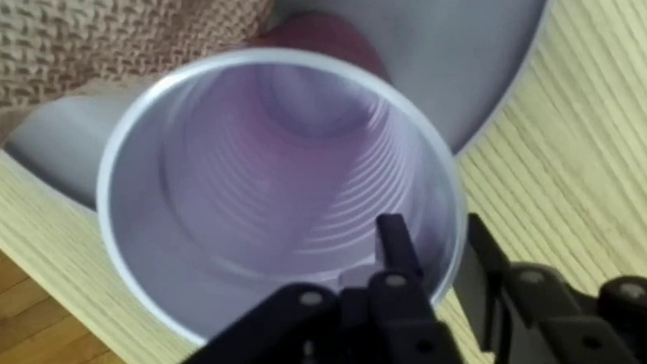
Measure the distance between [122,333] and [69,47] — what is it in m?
0.206

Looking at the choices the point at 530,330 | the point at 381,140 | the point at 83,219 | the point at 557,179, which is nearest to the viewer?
the point at 530,330

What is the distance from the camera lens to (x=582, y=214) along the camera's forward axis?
0.890 ft

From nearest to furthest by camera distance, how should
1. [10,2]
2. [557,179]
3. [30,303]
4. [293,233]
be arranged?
[10,2], [293,233], [557,179], [30,303]

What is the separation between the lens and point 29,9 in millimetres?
156

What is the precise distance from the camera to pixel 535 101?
0.251m

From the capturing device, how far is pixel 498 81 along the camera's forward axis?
23.7 cm

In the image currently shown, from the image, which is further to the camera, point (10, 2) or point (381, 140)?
point (381, 140)

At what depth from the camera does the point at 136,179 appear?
0.540 feet

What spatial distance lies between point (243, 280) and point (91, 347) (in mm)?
1263

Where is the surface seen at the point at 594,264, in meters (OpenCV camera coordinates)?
(0.128, 0.039, 0.282)

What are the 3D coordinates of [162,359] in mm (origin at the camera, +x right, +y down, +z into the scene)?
(-91, 100, 334)

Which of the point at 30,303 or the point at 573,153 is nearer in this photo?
the point at 573,153

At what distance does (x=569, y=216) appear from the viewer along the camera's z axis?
0.272 metres

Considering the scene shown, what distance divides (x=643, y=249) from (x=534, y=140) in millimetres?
77

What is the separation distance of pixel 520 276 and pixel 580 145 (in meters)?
0.152

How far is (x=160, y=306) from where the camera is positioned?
6.47 inches

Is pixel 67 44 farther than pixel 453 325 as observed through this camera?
No

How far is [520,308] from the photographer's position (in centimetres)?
11.5

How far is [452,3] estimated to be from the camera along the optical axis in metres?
0.233

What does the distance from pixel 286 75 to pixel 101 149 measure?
93mm

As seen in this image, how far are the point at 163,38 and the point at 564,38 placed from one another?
0.510 ft

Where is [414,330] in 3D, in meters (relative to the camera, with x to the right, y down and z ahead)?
(0.015, 0.025, 0.099)
